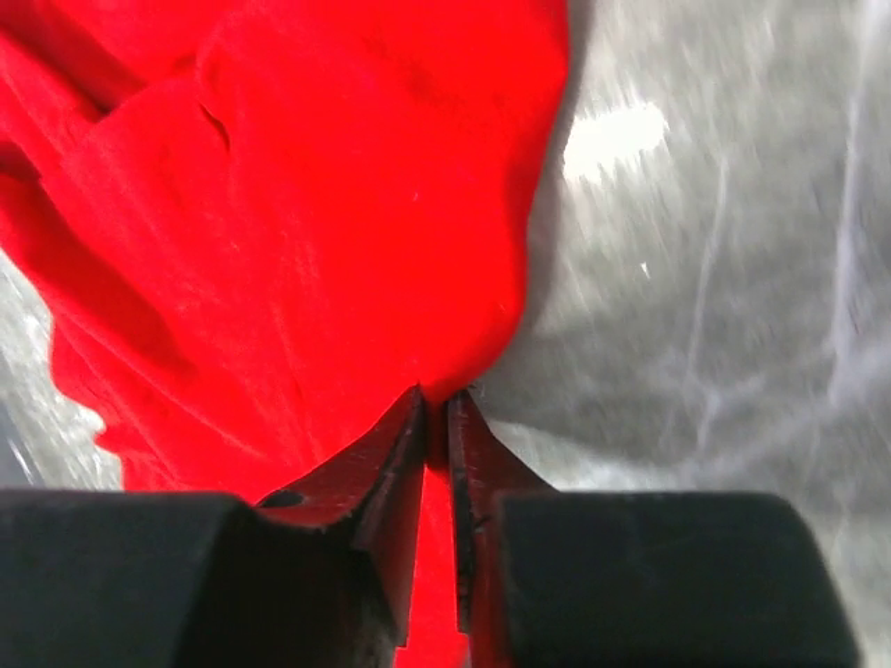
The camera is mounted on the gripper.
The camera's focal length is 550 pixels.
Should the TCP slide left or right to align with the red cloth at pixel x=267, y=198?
Left.
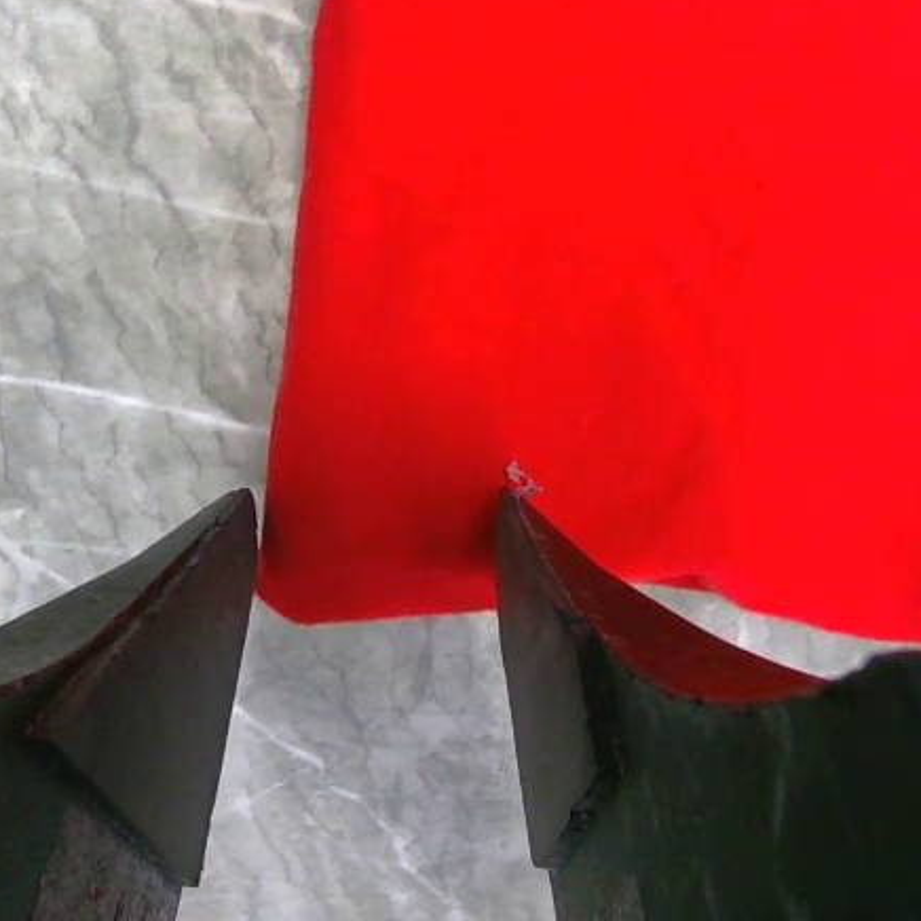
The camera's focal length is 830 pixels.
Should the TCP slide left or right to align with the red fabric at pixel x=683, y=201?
Right.
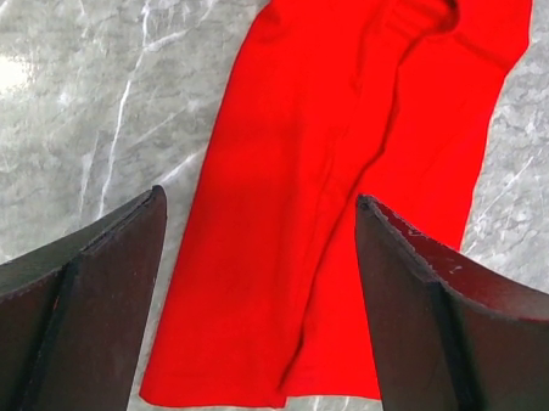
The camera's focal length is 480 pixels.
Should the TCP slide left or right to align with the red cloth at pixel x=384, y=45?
Right.
